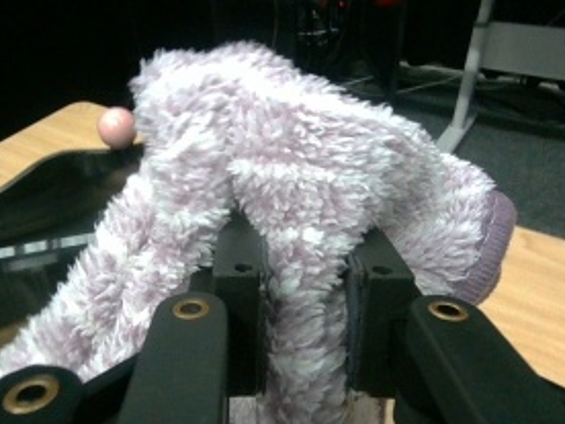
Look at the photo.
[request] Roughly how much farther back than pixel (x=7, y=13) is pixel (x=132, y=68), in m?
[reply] 0.40
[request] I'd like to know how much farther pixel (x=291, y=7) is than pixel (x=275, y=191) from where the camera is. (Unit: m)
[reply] 1.33
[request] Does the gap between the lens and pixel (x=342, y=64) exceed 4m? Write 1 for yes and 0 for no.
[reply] 0
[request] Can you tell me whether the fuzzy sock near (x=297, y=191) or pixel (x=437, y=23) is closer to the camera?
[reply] fuzzy sock near (x=297, y=191)
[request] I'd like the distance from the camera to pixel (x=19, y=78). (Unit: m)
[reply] 1.22
